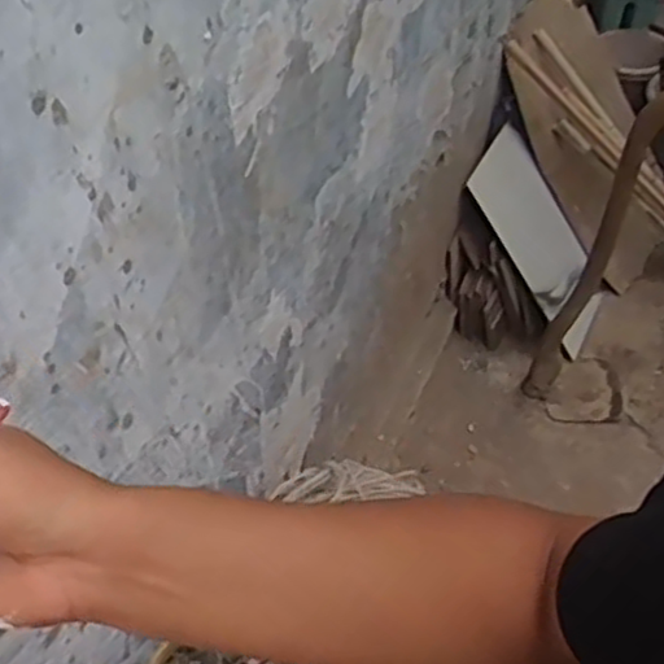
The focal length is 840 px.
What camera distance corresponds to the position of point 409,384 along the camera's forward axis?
1828 millimetres

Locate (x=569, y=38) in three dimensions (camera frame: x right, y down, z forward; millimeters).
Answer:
(592, -729, 2089)

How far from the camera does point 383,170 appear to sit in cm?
125.2

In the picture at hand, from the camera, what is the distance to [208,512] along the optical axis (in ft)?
1.23

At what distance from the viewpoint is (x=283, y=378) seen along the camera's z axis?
43.54 inches

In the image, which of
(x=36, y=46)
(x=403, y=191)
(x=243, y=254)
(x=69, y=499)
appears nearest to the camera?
(x=69, y=499)

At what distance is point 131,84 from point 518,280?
1.45 m

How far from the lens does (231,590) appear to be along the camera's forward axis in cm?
37.2

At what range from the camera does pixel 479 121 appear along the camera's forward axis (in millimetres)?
1823

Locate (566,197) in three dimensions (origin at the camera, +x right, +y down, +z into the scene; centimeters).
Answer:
(59.4, -34.0, 212.3)

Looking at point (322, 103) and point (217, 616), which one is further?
point (322, 103)

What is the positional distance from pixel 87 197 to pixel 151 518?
1.044ft

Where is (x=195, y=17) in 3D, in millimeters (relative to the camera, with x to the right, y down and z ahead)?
(-108, -248, 682)

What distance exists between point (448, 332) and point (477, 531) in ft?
5.34

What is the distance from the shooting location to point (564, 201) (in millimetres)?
2129

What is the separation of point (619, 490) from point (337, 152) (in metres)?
1.16

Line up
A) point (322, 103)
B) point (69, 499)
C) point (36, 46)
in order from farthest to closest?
point (322, 103) → point (36, 46) → point (69, 499)

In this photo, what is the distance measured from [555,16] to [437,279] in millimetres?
728

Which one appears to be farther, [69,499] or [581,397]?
[581,397]

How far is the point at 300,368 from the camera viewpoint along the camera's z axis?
115.7 cm

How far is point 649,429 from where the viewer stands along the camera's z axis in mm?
1929

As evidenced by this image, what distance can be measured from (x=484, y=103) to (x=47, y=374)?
1.40 meters

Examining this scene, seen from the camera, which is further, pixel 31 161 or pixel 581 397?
pixel 581 397
